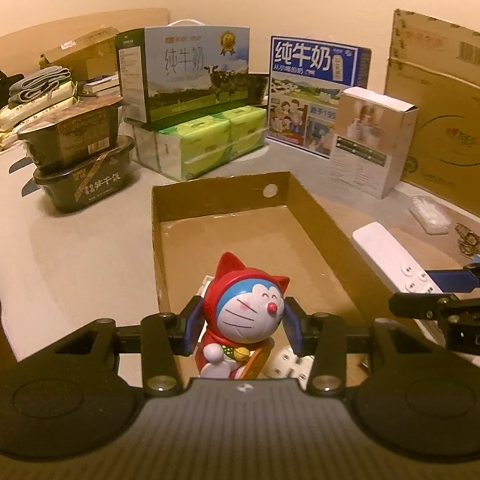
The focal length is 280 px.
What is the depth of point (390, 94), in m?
0.496
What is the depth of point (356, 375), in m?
0.235
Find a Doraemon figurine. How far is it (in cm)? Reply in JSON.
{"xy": [244, 304], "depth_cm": 12.9}
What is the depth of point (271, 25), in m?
1.105
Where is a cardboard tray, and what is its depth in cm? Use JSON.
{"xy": [282, 234], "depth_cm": 40.2}
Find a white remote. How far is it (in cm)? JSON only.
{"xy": [401, 273], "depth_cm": 18.9}
